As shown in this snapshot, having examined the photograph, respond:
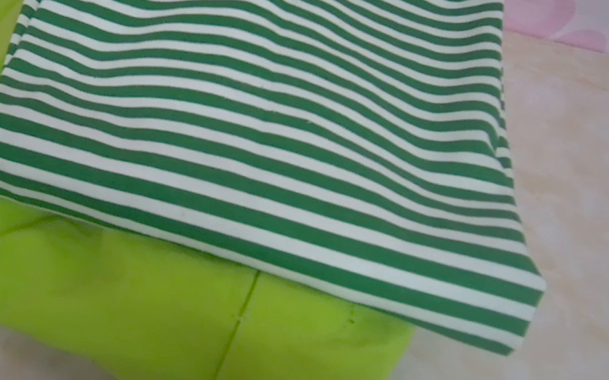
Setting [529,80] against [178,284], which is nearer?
[178,284]

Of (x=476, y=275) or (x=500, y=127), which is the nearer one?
(x=476, y=275)

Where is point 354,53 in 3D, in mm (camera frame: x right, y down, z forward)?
(17, -53, 214)

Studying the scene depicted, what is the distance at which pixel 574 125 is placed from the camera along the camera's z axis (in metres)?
0.344

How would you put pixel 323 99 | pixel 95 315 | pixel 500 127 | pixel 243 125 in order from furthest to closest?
pixel 500 127 > pixel 323 99 > pixel 243 125 > pixel 95 315

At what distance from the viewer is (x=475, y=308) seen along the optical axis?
6.70 inches

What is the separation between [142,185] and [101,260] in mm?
29

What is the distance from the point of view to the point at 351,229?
0.161 metres

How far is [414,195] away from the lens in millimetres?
183

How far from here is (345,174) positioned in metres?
0.171

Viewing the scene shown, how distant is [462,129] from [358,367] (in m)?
0.096

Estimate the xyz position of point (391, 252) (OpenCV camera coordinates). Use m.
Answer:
(0.024, 0.018, 0.163)

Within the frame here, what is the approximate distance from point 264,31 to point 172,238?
0.090 meters

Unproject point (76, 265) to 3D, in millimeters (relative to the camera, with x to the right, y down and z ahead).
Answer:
(-78, 25, 149)

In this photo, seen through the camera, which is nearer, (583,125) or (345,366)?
(345,366)

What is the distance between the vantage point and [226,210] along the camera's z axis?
151 mm

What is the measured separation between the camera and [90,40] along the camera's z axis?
174mm

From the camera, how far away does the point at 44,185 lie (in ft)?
0.471

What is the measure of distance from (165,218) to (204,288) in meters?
0.025

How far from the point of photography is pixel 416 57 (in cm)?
22.5

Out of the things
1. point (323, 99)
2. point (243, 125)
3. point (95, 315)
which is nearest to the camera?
point (95, 315)

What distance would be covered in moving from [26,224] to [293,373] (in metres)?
0.103
